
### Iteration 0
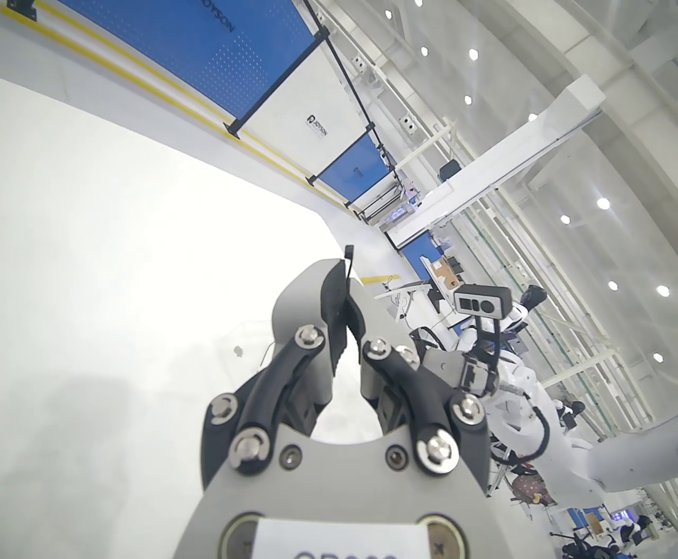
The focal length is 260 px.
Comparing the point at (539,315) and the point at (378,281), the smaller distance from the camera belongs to the point at (378,281).
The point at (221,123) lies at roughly 7.4 feet from the camera.
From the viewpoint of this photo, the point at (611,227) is 12.6 feet away.

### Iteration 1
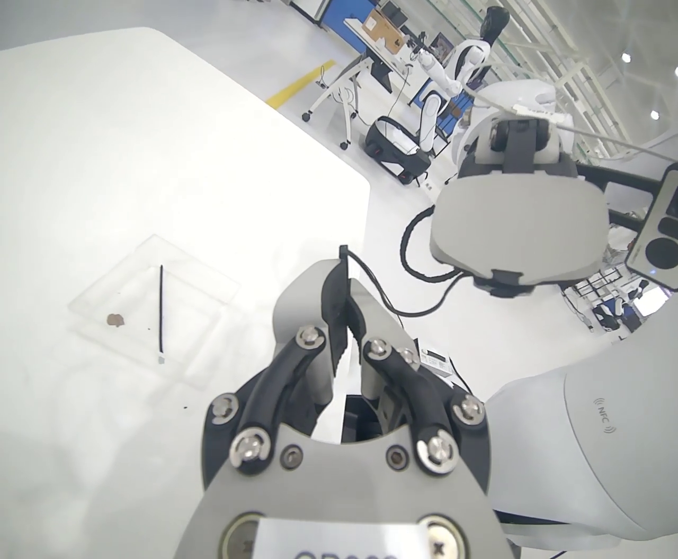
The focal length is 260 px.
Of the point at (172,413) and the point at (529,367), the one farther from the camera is the point at (529,367).

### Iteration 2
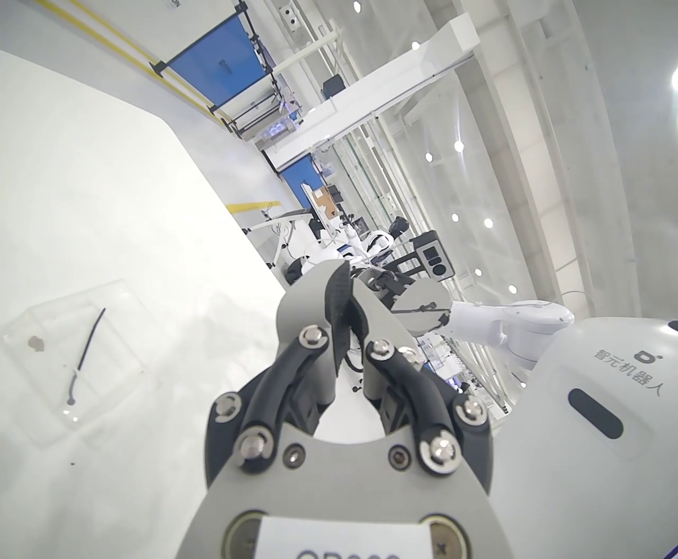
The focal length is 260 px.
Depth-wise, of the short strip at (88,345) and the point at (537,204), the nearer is the short strip at (88,345).
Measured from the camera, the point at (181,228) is 1.5 feet away.
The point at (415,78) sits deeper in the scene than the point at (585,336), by 10.4 feet.
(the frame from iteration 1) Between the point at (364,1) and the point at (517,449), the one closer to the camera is the point at (517,449).
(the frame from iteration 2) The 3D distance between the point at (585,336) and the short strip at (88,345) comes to 1.9 feet.
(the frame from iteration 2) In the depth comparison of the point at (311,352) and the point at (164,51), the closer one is the point at (311,352).
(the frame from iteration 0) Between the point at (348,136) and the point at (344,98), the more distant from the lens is the point at (348,136).
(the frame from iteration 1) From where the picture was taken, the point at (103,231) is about 0.8 feet away.
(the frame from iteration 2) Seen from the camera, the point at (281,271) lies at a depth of 9.6 feet.
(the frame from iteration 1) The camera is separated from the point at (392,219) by 7.3 feet.
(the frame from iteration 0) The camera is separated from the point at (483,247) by 19.8 feet.
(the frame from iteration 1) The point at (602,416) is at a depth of 0.8 feet.
